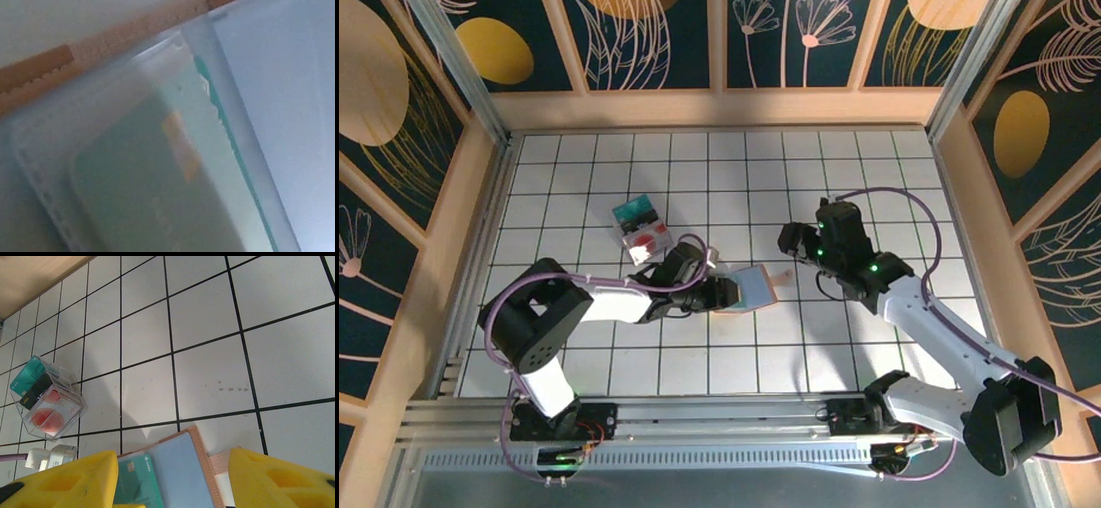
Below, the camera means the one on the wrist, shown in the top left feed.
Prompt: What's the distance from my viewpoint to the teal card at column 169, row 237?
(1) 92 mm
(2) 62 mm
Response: (1) 92 mm

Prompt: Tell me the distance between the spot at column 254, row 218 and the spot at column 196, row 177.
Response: 22 mm.

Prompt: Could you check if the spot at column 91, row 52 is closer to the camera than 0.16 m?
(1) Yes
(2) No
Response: (1) Yes

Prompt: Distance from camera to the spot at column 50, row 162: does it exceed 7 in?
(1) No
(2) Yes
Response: (1) No

